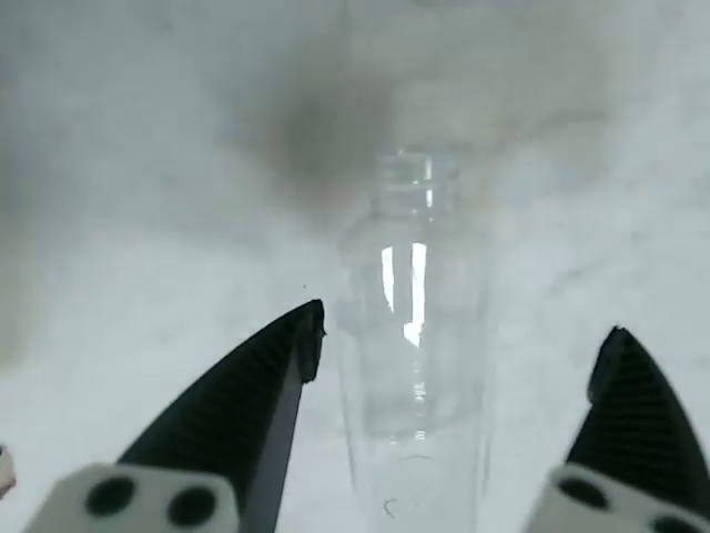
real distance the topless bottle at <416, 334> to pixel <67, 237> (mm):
112
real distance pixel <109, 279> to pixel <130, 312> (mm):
13
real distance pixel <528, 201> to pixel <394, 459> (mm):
104
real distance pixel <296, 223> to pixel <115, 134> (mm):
56
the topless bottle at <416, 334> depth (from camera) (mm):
162
